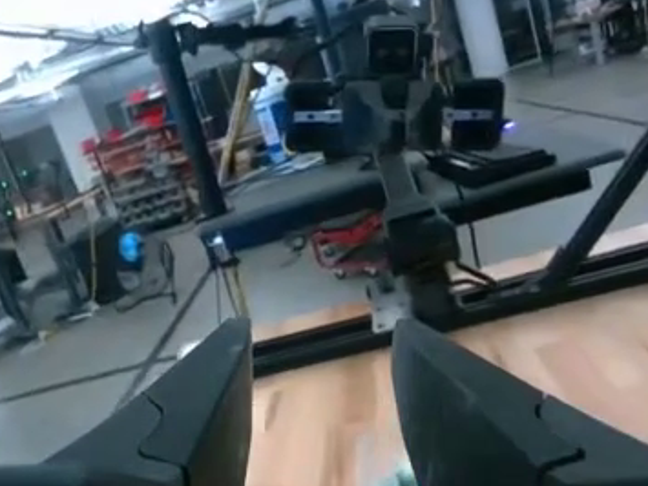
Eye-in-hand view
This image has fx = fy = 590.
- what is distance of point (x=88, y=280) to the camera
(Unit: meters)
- Roughly 3.768m.
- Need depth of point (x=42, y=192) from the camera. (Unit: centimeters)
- Roughly 441.8cm.
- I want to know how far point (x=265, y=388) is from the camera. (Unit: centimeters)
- Roughly 73.2cm.
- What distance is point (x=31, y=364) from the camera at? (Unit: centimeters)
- Roughly 356.0cm.
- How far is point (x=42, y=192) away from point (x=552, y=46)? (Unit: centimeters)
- Roughly 414.3cm.
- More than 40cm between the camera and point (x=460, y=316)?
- Yes.
